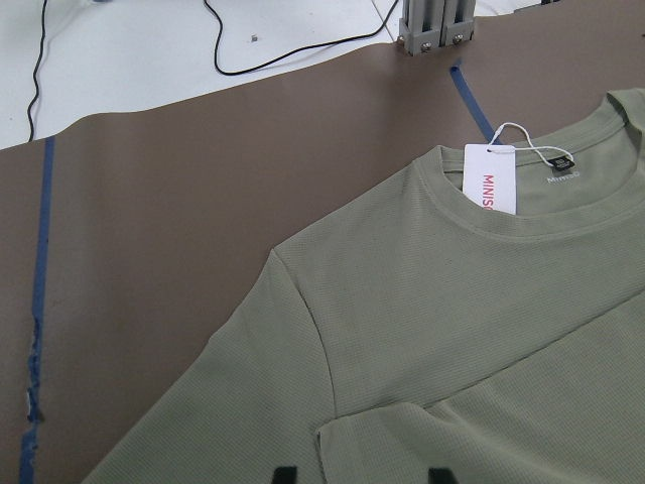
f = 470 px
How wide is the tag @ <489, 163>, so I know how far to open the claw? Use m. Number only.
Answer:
0.041
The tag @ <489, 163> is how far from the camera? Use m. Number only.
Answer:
0.388
